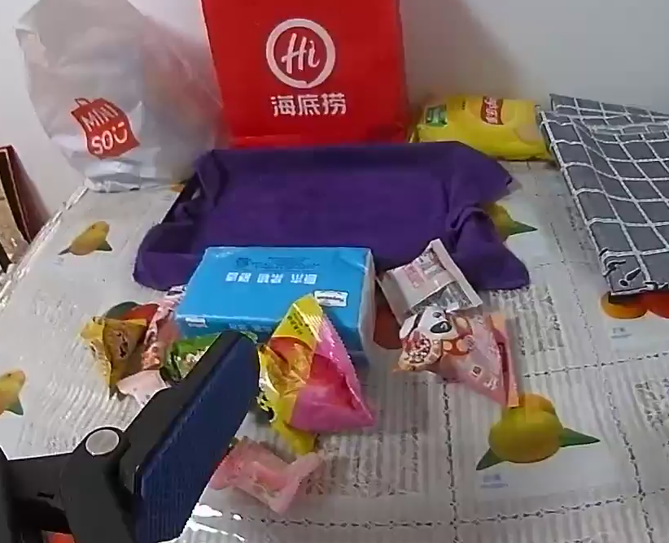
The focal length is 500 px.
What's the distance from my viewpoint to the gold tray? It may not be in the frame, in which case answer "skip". skip
Find a yellow chip bag and give the pixel. It may not be in the frame, in which case answer "skip". (485, 123)
